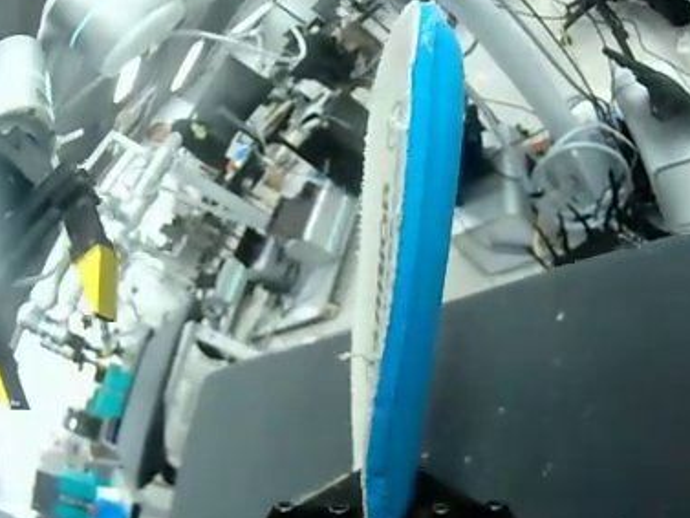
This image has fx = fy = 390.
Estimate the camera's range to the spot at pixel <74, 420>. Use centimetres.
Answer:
~387.2 cm
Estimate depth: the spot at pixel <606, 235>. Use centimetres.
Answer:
~82.8 cm
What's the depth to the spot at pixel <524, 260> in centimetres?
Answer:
~100.4 cm
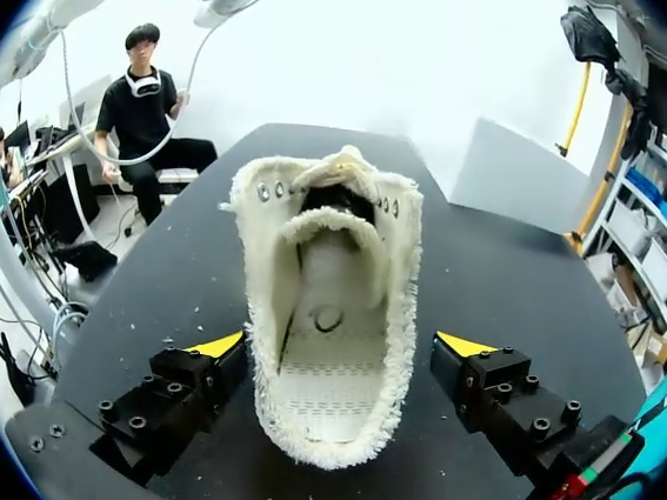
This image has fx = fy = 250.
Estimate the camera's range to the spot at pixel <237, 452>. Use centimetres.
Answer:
~9.3 cm
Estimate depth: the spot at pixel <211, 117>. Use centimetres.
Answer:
~134.1 cm
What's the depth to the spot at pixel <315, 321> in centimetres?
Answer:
~15.7 cm
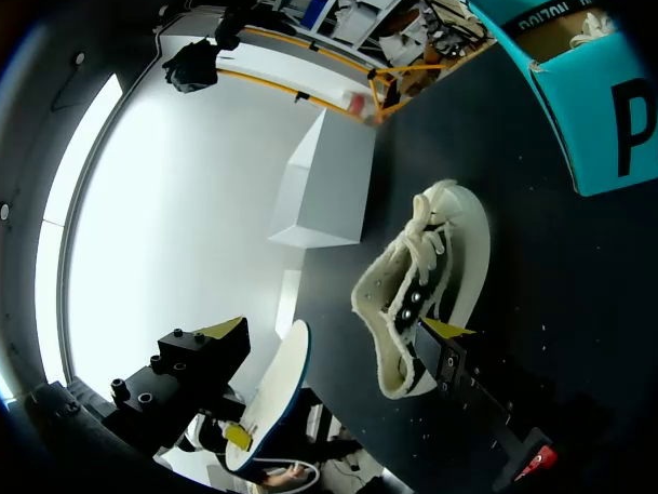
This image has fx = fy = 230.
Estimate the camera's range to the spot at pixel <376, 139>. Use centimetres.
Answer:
~50.0 cm
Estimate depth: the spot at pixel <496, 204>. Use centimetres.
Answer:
~20.3 cm
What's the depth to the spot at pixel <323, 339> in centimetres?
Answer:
~52.3 cm
